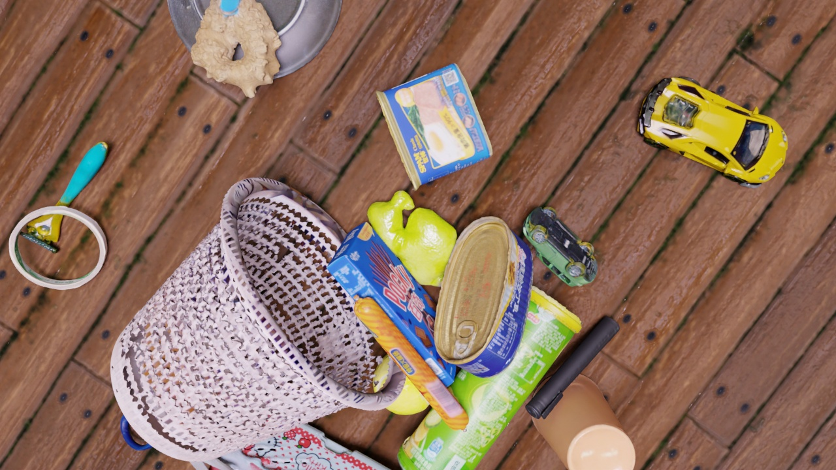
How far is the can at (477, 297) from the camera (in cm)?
56.5
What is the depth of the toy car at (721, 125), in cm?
58.9
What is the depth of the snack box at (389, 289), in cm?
57.0
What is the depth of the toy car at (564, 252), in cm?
59.7
